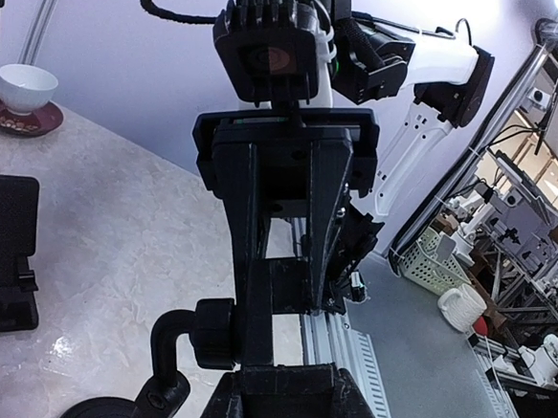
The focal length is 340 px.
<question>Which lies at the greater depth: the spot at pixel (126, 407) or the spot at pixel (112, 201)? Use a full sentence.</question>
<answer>Of the spot at pixel (126, 407) and the spot at pixel (112, 201), the one farther from the camera is the spot at pixel (112, 201).</answer>
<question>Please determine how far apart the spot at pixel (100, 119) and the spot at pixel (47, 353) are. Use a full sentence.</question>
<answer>Measured point to point, the spot at pixel (100, 119) and the spot at pixel (47, 353) are 59.0 cm apart.</answer>
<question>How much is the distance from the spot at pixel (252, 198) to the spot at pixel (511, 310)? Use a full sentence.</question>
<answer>The Euclidean distance from the spot at pixel (252, 198) to the spot at pixel (511, 310) measures 378.3 cm.</answer>
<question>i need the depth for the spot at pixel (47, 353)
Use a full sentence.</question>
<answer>The scene depth at the spot at pixel (47, 353) is 22.8 cm.</answer>
